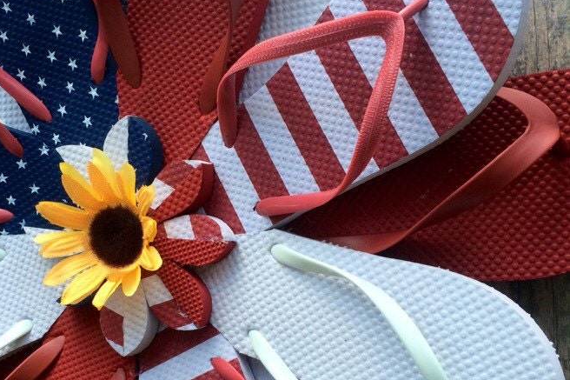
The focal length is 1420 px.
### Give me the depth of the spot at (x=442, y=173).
About 743 mm

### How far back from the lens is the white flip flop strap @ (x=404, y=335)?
About 706 mm

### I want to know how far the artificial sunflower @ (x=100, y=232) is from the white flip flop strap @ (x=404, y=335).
About 187 mm

